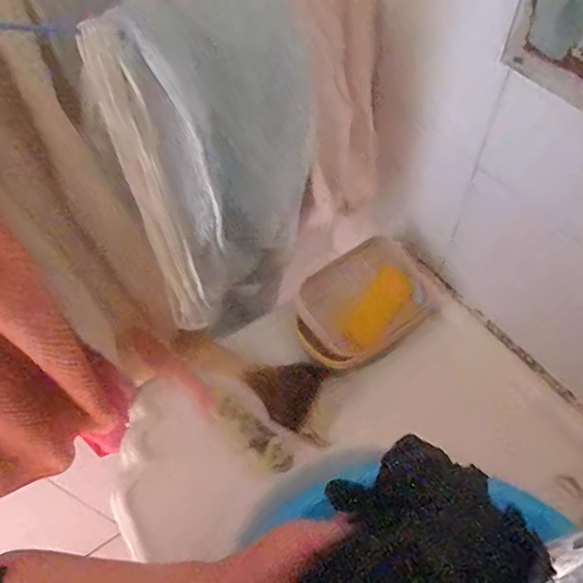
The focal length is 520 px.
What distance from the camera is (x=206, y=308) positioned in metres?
0.495

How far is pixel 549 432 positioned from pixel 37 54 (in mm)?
530

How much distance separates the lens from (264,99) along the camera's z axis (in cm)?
38.4

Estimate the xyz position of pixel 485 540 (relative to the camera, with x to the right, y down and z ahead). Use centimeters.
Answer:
(12.0, 15.3, 31.2)

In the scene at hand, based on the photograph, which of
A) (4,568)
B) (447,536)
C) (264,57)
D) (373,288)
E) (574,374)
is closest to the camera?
(4,568)

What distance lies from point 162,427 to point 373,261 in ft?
0.943

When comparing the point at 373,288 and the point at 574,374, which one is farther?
the point at 373,288

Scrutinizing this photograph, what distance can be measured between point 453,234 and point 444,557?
1.181 feet

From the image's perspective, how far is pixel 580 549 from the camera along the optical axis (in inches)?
13.44

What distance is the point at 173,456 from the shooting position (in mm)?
495

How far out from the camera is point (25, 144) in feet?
1.127

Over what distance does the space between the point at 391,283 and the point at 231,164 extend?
25.7cm

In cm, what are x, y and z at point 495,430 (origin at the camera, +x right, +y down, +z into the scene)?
(21.2, 14.4, 53.3)

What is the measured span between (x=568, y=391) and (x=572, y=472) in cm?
7.8

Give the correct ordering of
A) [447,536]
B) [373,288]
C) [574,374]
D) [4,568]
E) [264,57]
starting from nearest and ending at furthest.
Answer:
[4,568] < [447,536] < [264,57] < [574,374] < [373,288]

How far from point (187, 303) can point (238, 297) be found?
4.06 inches

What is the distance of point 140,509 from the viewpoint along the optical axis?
48.2cm

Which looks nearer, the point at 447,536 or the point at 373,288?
the point at 447,536

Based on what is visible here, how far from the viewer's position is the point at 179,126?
343 mm

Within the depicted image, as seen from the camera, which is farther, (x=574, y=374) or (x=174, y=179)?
(x=574, y=374)

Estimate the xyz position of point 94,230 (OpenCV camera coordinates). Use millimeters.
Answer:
(-158, -48, 418)

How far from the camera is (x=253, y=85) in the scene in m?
0.369

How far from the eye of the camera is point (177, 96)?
0.326m
